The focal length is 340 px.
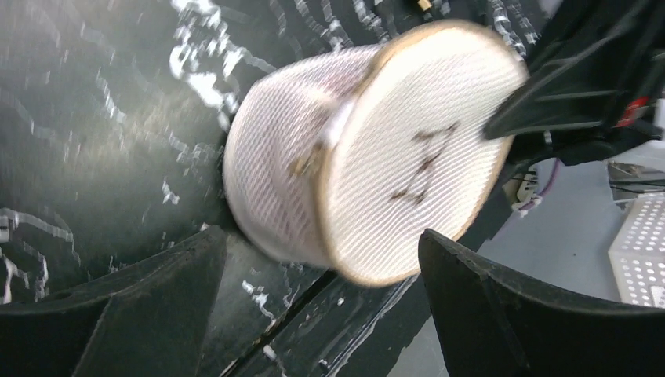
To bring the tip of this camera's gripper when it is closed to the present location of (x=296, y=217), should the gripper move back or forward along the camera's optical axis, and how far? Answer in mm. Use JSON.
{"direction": "forward", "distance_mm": 48}

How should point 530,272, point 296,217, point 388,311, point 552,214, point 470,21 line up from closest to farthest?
1. point 296,217
2. point 388,311
3. point 470,21
4. point 530,272
5. point 552,214

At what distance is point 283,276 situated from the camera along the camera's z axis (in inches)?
11.09

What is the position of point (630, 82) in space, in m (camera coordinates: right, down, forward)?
(0.185, -0.066, 0.204)

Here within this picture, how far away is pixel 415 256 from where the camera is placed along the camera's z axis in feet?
0.75

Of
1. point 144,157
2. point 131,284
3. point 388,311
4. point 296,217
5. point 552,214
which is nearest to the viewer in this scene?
point 131,284

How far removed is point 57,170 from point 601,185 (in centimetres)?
77.3

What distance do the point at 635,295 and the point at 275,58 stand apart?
721mm

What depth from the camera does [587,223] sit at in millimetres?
570

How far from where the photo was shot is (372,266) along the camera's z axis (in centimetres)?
20.5

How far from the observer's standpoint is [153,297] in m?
0.09

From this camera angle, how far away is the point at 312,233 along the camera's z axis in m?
0.19

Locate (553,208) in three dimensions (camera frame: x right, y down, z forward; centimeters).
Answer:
(34.7, 2.5, 51.3)

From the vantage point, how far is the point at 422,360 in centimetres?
36.0

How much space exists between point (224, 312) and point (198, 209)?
80 millimetres

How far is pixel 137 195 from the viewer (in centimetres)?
22.9

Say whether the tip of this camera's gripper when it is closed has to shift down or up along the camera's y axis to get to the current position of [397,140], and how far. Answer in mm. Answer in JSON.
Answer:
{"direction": "up", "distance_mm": 45}

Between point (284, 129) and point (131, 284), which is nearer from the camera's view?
point (131, 284)

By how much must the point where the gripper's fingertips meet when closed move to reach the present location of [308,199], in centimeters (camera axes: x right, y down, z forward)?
(-0.7, -1.4, 2.8)

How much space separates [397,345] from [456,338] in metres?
0.26

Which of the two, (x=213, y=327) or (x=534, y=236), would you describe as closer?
(x=213, y=327)

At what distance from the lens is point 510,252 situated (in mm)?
451

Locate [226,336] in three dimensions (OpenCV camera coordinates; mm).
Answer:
(-76, 110, 256)

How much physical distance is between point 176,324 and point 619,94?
0.896ft

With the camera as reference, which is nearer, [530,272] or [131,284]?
[131,284]

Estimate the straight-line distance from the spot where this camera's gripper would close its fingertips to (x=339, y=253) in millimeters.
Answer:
40

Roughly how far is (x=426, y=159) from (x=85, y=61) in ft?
0.74
